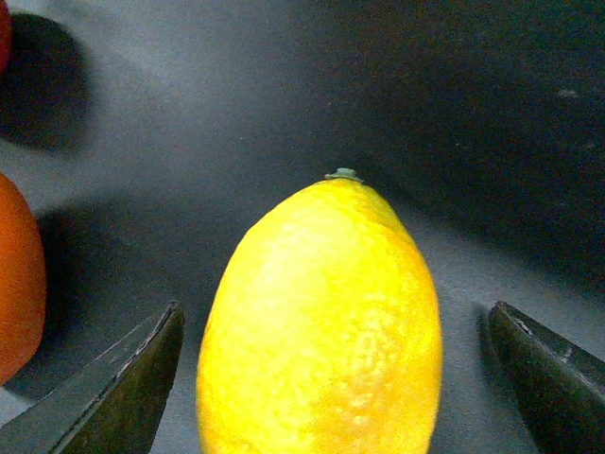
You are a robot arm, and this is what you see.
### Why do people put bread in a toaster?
Heating it makes the bread warm, brown and crisp.

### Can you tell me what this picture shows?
A rounded yellow object sits on a dark speckled surface near two gripper fingertips, with parts of an orange object and a red one at the left edge.

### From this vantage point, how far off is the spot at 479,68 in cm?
12.0

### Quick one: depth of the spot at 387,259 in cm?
7.4

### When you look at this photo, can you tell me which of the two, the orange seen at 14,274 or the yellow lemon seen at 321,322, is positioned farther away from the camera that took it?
orange

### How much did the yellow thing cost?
I can't tell its price from a photo.

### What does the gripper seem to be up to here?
Possibly reaching to grasp something.

